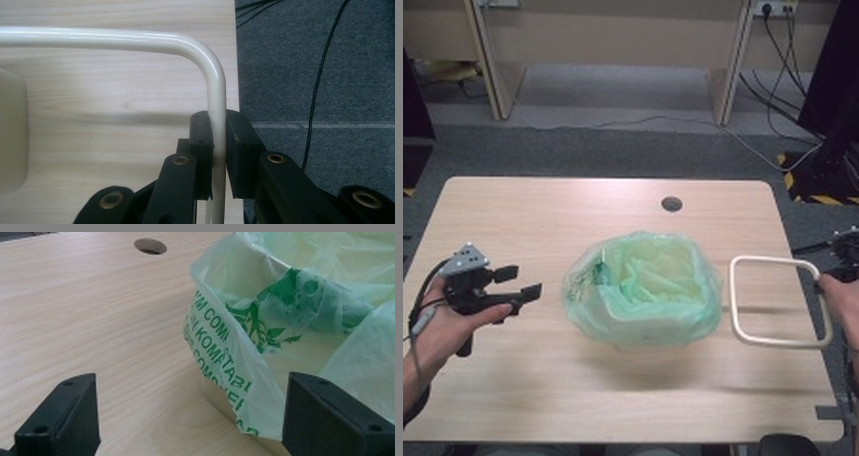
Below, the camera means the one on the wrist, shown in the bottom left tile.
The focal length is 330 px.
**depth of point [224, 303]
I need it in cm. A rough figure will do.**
23 centimeters

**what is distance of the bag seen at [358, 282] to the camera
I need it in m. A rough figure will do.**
0.28 meters

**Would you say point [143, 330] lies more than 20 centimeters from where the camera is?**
Yep

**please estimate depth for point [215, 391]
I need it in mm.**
288 millimeters

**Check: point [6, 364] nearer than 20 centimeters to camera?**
Nope

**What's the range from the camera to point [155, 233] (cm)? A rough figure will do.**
54 centimeters

